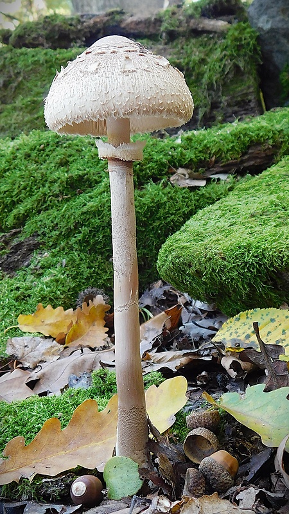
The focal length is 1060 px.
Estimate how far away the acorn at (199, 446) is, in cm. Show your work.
Opposite edges: (185, 455), (214, 433)
Real size ≈ 2.0 cm
Size in the image = √((214 − 185)² + (455 − 433)²) = 36 px
Depth = focal length × real size ÷ size in the image = 1060 × 2.0 ÷ 36 = 58.9 cm
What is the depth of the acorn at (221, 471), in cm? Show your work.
Opposite edges: (205, 457), (231, 486)
Real size ≈ 2.1 cm
Size in the image = √((231 − 205)² + (486 − 457)²) = 39 px
Depth = focal length × real size ÷ size in the image = 1060 × 2.1 ÷ 39 = 57.1 cm
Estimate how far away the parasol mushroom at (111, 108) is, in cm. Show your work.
Opposite edges: (165, 59), (116, 456)
Real size ≈ 22.2 cm
Size in the image = √((165 − 116)² + (456 − 59)²) = 400 px
Depth = focal length × real size ÷ size in the image = 1060 × 22.2 ÷ 400 = 58.8 cm
